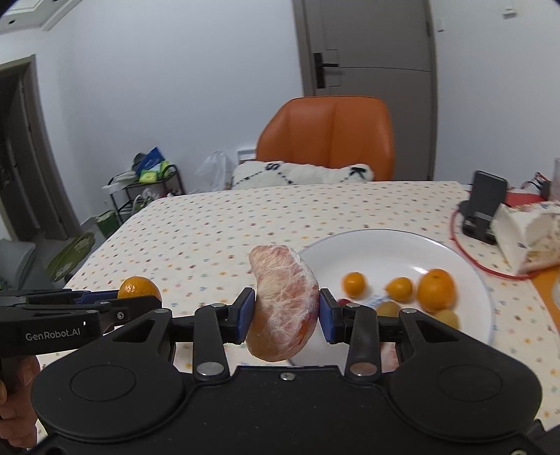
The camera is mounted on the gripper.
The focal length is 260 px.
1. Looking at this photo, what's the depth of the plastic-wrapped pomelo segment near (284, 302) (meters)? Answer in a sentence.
I'd say 0.127 m.
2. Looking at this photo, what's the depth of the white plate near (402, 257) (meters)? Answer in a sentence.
I'd say 0.269 m.
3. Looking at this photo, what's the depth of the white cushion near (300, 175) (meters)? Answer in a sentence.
I'd say 0.752 m.
